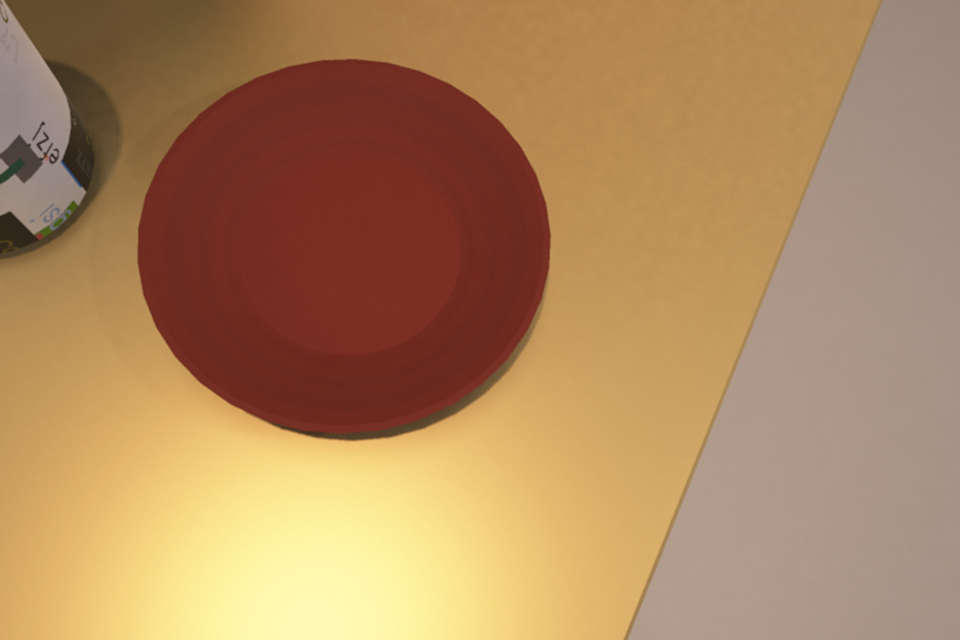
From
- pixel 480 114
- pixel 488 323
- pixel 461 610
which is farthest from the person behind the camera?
pixel 480 114

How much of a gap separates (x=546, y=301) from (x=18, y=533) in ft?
0.736

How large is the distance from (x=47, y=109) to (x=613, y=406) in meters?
0.247

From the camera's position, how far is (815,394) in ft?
4.394

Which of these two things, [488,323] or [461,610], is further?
[488,323]

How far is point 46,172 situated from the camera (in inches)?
12.61

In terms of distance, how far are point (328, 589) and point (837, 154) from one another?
1423mm

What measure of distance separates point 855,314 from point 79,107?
1301mm

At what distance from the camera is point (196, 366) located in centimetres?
31.5

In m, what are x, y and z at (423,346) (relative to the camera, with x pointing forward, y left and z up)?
(0.341, 0.023, -0.011)

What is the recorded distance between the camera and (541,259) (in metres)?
0.341

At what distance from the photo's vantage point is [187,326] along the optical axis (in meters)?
0.324

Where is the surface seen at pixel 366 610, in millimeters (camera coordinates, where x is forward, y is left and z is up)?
(313, 43, -109)

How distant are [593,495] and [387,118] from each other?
0.605ft

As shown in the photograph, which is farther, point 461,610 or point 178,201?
point 178,201

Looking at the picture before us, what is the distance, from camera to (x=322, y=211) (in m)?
0.360

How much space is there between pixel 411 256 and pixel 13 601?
0.651 ft

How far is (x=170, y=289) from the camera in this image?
328 mm

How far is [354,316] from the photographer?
0.346 meters

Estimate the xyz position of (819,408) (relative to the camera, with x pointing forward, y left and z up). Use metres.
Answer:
(1.332, -0.542, -0.141)

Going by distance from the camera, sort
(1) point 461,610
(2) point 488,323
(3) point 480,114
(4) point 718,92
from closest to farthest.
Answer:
(1) point 461,610 → (2) point 488,323 → (3) point 480,114 → (4) point 718,92

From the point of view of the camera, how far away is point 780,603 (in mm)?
1229
